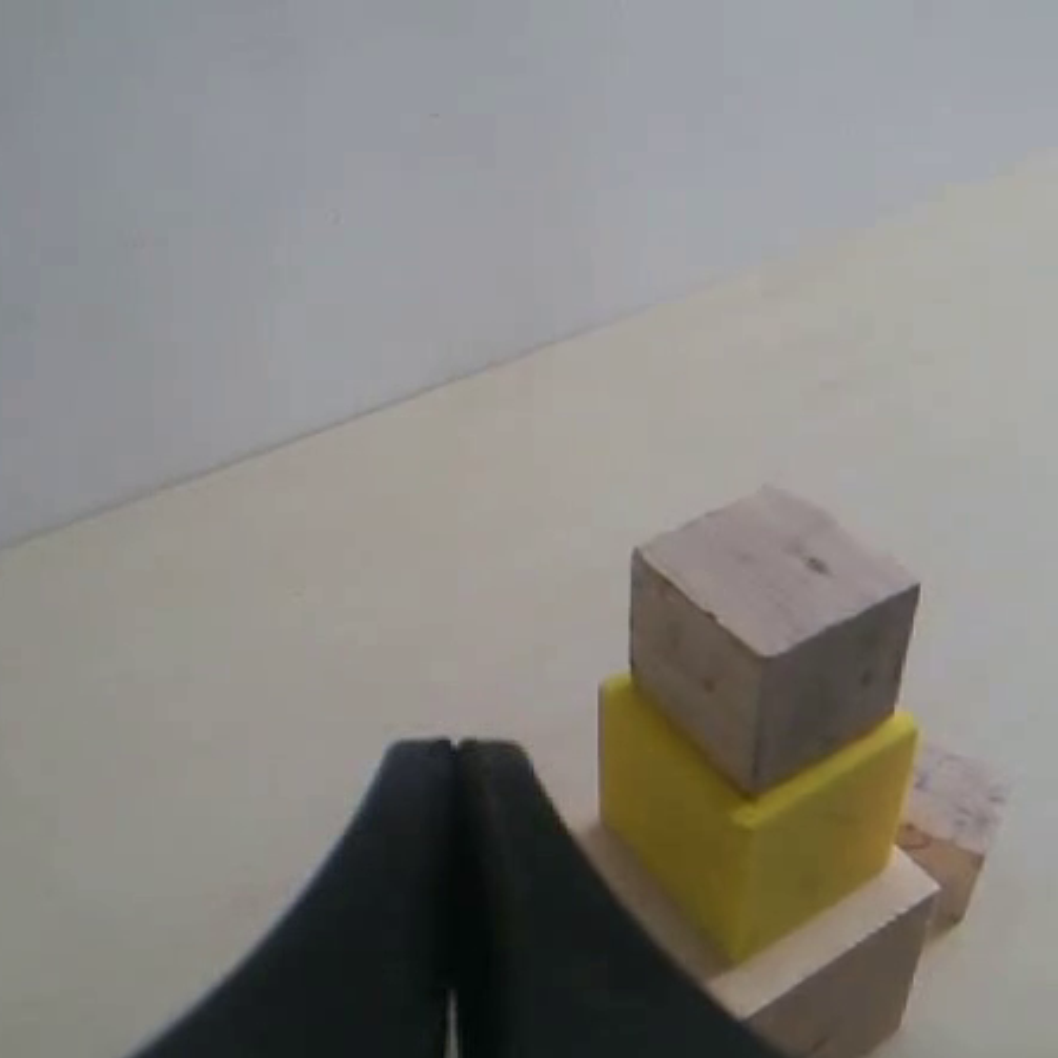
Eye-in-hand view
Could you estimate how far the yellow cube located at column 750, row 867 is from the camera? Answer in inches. 11.9in
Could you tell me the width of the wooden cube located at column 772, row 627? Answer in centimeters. 7.2cm
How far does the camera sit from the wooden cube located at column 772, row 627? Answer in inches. 10.8in
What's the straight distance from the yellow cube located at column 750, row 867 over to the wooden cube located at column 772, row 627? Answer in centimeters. 7.0cm
